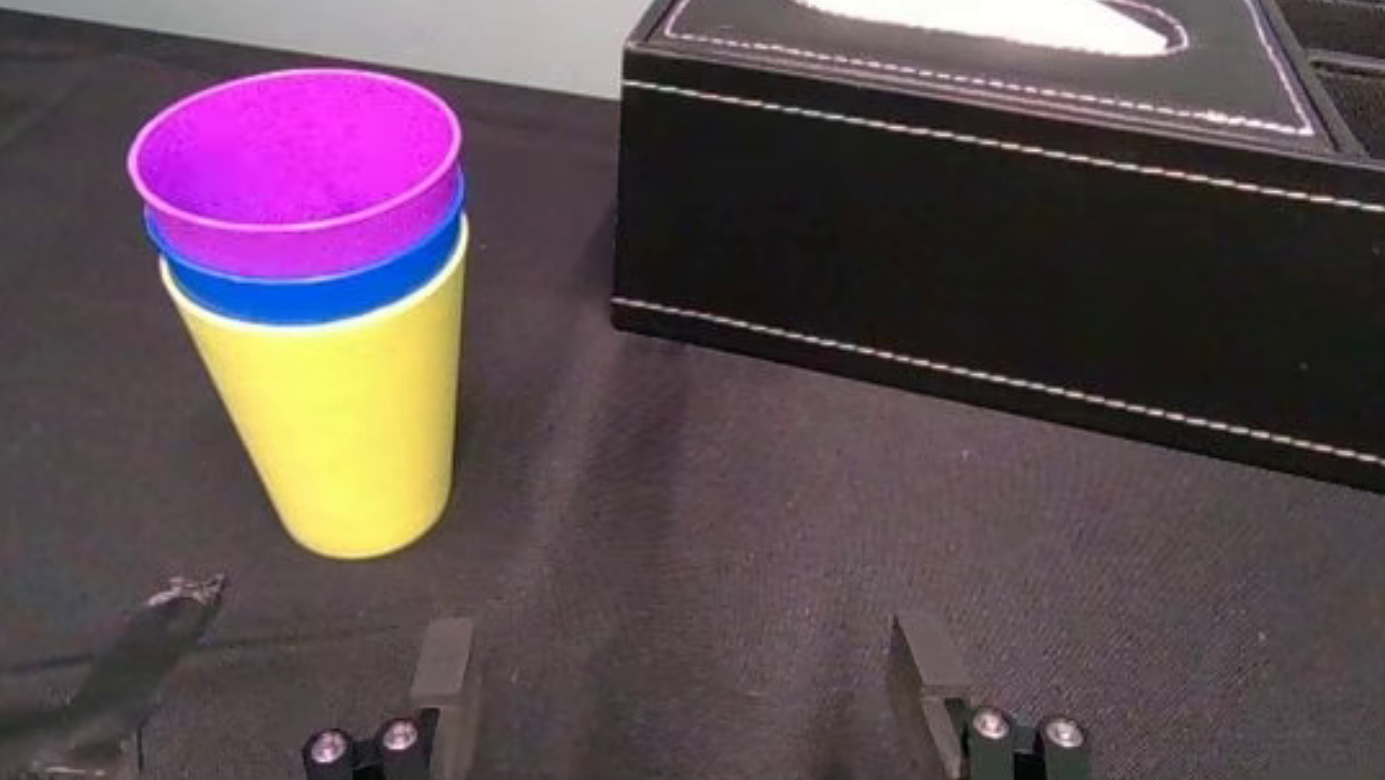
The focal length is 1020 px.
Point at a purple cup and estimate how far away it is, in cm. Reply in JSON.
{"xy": [305, 173], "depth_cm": 23.1}
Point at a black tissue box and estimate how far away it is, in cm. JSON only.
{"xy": [1172, 250], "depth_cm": 25.1}
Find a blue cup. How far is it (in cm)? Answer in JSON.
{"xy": [269, 302], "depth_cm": 18.8}
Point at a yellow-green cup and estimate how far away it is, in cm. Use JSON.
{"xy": [343, 405], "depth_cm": 21.0}
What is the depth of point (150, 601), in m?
0.239
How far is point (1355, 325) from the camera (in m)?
0.249
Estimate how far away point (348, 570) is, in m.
0.248
